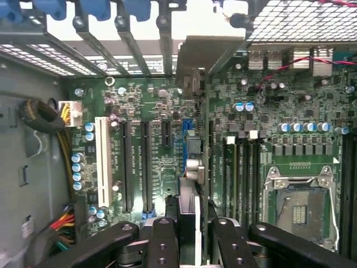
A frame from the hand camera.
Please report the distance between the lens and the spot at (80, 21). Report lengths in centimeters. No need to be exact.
Approximately 11 centimeters
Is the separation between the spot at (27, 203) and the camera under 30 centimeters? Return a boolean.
True
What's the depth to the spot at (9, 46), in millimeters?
Approximately 122 millimeters
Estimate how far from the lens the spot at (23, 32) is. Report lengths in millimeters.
Approximately 105 millimeters
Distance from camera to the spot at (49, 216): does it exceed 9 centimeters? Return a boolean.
True
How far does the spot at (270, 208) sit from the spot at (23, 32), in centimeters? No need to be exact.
Approximately 24 centimeters
